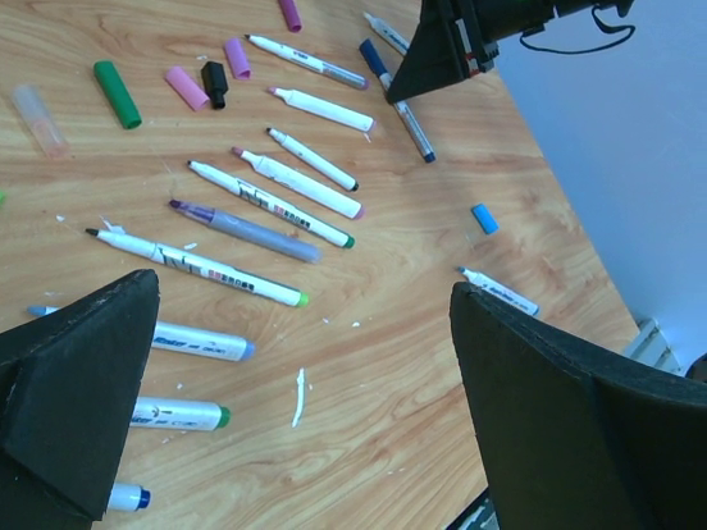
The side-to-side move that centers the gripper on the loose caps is 113 mm to the left.
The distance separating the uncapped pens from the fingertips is 185 mm.
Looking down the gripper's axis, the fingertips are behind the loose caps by 162 mm.
